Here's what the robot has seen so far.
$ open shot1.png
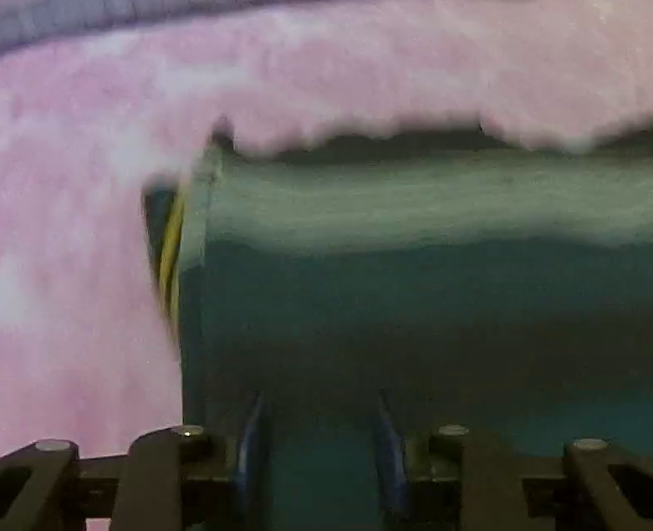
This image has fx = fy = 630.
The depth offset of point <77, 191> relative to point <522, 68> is -16.9 cm.
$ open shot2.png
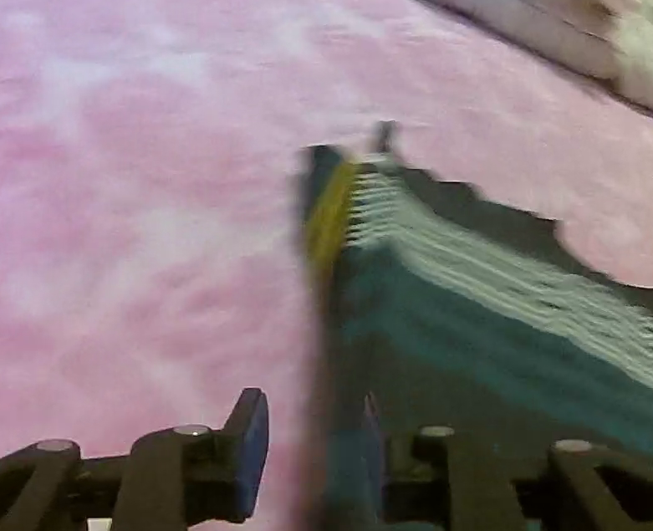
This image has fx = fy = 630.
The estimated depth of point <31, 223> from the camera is 24.5 cm.
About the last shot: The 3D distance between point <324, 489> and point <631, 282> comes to 38.8 cm.
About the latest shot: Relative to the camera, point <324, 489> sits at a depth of 22.0 cm.
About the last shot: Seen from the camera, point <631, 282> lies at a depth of 49.5 cm.
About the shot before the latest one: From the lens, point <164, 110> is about 41.6 cm away.
